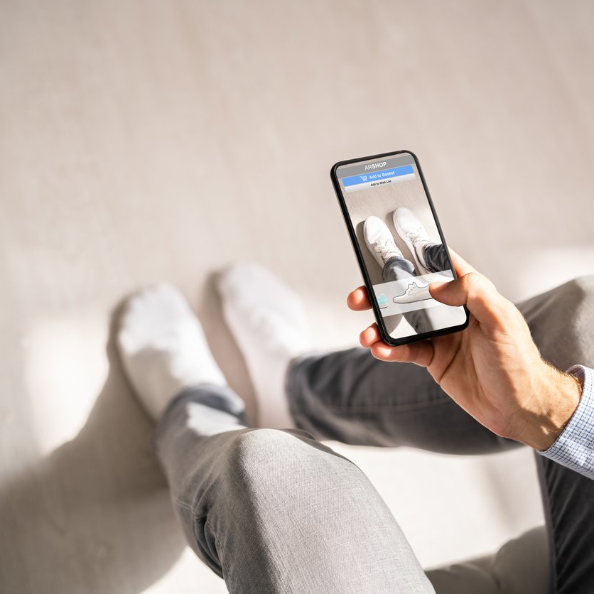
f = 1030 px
Need the smartphone's length. Measure in inches.
6.9 inches

Tell me if the smartphone would slide into a 2 inches opening without touching the sides.
No

How much distance separates the camera from the smartphone in inches?
37.4 inches

